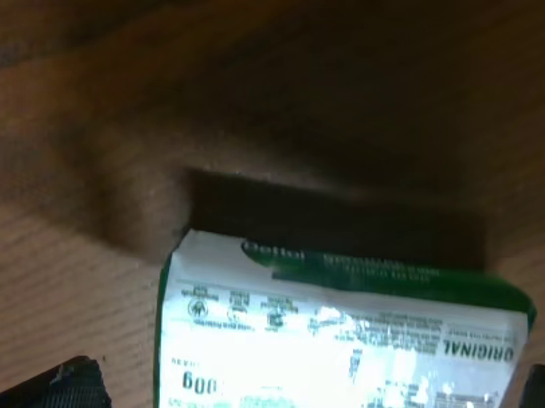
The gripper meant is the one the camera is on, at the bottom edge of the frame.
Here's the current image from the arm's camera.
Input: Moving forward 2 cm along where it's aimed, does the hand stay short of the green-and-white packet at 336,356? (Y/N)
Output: N.
